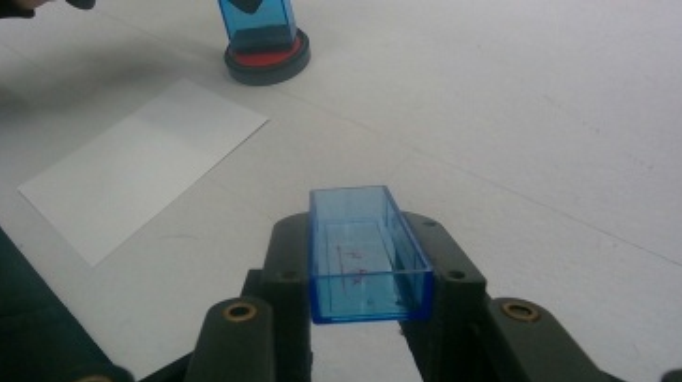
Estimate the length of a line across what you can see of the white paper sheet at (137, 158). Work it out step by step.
True size: about 14.3 cm
Edges: (55, 227), (214, 96)
Apparent size = sqrt((214 - 55)^2 + (227 - 96)^2) = 206 px
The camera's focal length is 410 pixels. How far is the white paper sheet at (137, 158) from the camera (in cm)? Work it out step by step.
Depth = focal length * true size / apparent size = 410 * 14.3 / 206 = 28.5 cm
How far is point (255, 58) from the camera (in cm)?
31.3
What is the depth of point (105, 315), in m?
0.21
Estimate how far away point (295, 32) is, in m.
0.32
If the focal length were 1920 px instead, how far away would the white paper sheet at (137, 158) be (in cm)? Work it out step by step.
Depth = focal length * true size / apparent size = 1920 * 14.3 / 206 = 133.3 cm
